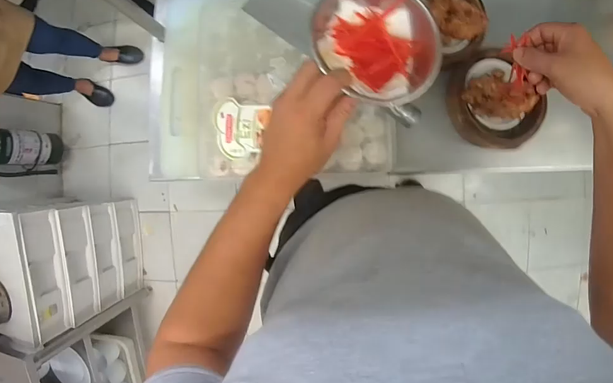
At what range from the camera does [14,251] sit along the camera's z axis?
33.24 inches

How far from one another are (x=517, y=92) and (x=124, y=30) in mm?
1620

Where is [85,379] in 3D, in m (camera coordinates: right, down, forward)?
(-0.788, 0.666, 1.094)

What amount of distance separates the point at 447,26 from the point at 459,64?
7.1 cm

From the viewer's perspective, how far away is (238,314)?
16.62 inches

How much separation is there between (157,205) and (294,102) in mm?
1334

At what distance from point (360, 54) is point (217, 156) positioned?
26.5cm

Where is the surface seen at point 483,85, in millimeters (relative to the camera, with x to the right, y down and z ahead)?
(267, -160, 530)

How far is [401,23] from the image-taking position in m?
0.444

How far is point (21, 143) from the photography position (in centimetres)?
119.3

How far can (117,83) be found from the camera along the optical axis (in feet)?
5.175

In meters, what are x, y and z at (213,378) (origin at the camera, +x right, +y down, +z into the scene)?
(-0.086, 0.171, 0.319)

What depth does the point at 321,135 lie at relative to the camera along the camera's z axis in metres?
0.409

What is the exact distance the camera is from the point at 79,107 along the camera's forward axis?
63.99 inches

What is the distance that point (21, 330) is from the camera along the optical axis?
832 millimetres

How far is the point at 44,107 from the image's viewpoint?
166.6 centimetres
